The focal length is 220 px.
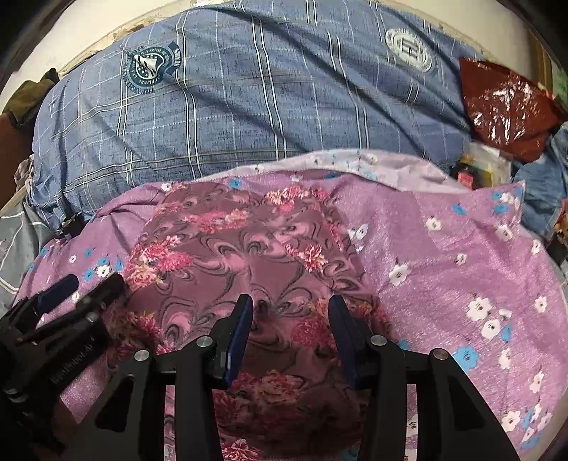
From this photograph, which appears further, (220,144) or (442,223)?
(220,144)

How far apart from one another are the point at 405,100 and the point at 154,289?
0.49 metres

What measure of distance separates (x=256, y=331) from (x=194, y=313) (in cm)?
4.4

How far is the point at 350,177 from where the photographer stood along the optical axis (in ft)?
1.01

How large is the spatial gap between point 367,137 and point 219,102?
26.8 cm

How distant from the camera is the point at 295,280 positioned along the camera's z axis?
15.6 cm

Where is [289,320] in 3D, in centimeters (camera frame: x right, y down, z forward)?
(0.2, 5.1, 13.4)

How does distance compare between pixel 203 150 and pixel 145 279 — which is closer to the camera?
pixel 145 279

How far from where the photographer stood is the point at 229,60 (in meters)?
0.28

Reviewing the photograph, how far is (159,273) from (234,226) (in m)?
0.09

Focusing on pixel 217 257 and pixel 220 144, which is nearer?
pixel 217 257

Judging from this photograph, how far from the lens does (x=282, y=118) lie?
0.33 m

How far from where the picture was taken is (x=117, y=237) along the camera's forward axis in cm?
26.1

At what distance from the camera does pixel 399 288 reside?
0.18m

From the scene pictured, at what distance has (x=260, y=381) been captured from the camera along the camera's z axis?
101 millimetres

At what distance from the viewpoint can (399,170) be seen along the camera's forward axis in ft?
1.04

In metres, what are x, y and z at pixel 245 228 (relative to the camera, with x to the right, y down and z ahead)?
(-0.039, -0.012, 0.201)
